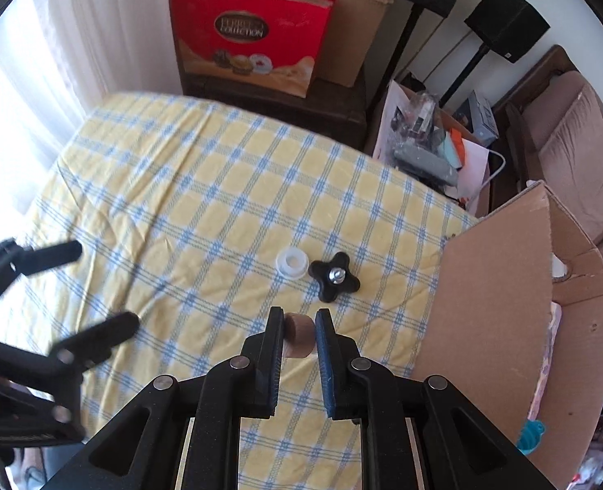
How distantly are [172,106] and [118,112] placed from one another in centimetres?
8.1

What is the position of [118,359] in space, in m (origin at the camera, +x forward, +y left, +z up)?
(0.156, 0.156, -0.096)

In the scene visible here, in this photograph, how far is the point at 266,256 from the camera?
20.7 cm

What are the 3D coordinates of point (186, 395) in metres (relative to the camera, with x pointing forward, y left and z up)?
(0.065, 0.037, -0.049)

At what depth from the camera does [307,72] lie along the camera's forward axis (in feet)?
1.409

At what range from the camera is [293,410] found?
17.3cm

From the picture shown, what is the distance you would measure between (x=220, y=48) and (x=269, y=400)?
0.591m

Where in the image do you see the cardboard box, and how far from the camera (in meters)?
(489, 289), 0.144 meters

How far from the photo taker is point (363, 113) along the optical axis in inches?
20.39

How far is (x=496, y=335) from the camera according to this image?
0.117 metres

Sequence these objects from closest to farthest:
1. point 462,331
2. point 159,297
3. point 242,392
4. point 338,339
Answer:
point 242,392 → point 338,339 → point 462,331 → point 159,297

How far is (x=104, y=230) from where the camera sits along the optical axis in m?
0.185

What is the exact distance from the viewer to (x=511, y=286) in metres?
0.121

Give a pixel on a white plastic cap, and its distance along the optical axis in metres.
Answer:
[291,263], 0.202 metres

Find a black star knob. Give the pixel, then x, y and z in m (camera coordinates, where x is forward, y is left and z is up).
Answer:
(334, 277), at (0.194, -0.026, -0.025)

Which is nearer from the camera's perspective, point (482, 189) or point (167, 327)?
point (167, 327)

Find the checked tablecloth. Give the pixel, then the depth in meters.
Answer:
[207,207], 0.210 meters

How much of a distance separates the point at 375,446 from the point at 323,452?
0.179m

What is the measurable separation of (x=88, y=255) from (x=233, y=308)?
0.504 feet

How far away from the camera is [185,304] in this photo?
0.183 metres

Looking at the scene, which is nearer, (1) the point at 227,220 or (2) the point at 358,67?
(1) the point at 227,220
